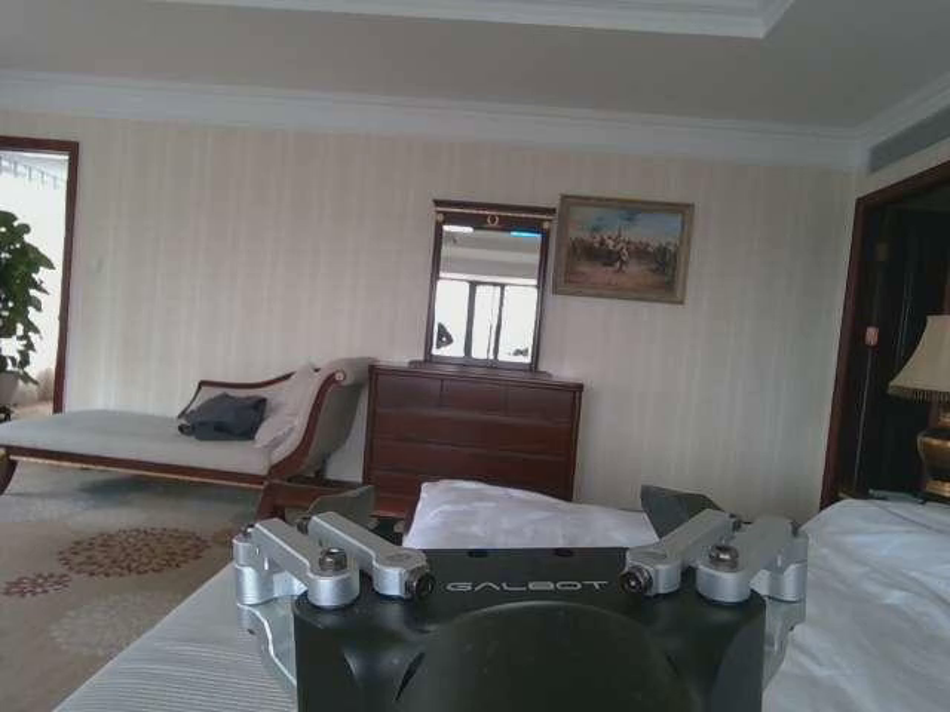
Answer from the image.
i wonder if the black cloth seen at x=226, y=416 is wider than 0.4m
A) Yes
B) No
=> B) No
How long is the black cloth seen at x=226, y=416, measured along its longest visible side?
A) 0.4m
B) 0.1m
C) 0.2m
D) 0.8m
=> A) 0.4m
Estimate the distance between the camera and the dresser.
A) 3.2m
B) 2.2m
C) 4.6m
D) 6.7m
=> A) 3.2m
